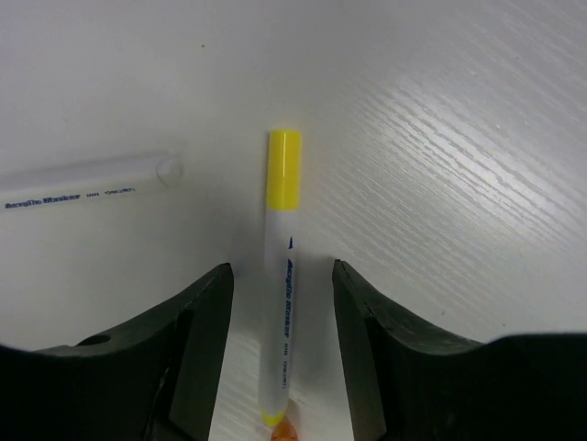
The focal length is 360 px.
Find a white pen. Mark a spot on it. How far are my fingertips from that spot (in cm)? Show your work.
Where the fingertips would meet: at (282, 270), depth ≈ 14.9 cm
White pen: at (284, 161), depth ≈ 14.1 cm
Ahead = object depth − fingertip depth = 14.1 − 14.9 = -0.8 cm
Right of the fingertips ≈ 0.1 cm
Down from the fingertips ≈ -4.3 cm
Straight-line distance = √(ahead² + right² + down²) = √((-0.8)² + 0.1² + (-4.3)²) = 4.4 cm
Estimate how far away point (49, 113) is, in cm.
14.8
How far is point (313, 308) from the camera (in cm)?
15.6
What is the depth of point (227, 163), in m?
0.148
